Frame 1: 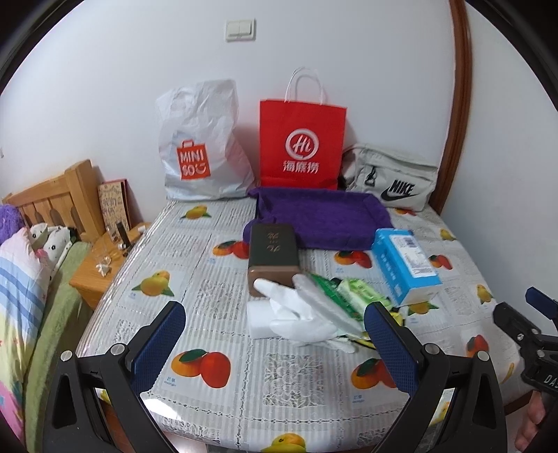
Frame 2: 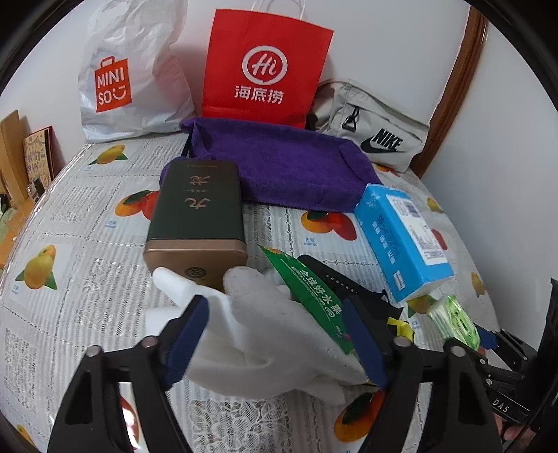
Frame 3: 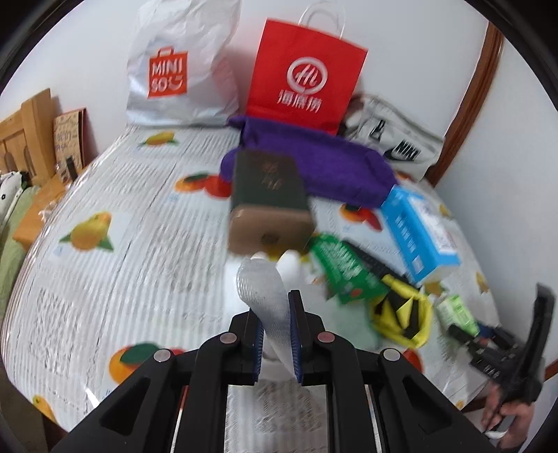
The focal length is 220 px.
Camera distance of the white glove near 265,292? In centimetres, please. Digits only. 10.9
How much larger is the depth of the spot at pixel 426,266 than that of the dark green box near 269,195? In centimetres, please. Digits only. 4.0
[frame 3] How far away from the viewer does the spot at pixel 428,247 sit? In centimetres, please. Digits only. 24.2
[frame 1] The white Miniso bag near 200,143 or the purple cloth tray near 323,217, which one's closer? white Miniso bag
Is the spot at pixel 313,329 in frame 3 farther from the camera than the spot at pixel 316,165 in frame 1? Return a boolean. False
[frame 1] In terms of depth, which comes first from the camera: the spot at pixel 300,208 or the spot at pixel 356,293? spot at pixel 356,293
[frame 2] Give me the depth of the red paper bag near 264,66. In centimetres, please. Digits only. 30.3
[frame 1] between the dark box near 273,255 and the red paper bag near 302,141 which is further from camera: red paper bag
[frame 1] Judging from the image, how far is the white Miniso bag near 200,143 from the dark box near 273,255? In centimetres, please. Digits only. 32.5
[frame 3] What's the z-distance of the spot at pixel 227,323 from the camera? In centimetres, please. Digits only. 17.8
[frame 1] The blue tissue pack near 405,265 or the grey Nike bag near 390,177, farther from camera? grey Nike bag
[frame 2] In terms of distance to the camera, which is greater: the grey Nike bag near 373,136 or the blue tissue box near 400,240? grey Nike bag
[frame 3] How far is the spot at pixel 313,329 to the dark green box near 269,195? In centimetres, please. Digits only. 14.6
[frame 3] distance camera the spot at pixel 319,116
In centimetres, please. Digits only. 42.9
